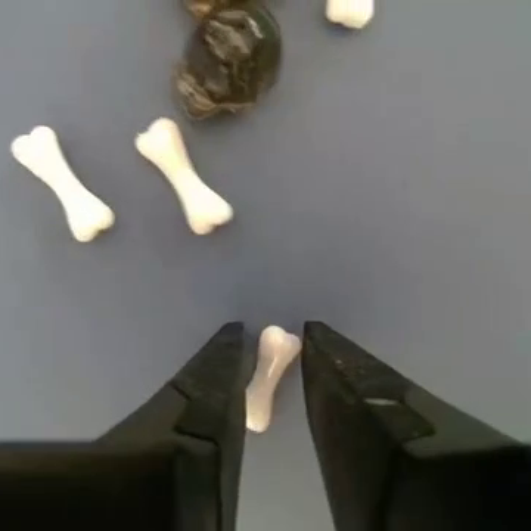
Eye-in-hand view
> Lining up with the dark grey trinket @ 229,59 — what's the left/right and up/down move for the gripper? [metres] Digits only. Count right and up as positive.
(-0.011, +0.060)
